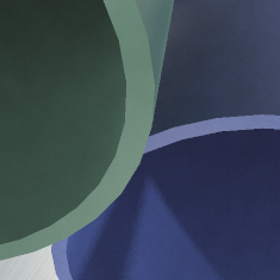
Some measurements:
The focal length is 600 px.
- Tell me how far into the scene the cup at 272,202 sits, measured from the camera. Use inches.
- 7.1 in from the camera.
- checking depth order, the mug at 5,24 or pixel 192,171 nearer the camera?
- Closer: the mug at 5,24
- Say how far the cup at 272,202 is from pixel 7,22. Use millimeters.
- Approximately 94 mm.
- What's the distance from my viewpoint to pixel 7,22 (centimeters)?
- Maybe 13.3 cm.
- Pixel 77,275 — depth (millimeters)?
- 136 mm, roughly.
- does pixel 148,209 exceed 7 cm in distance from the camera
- Yes
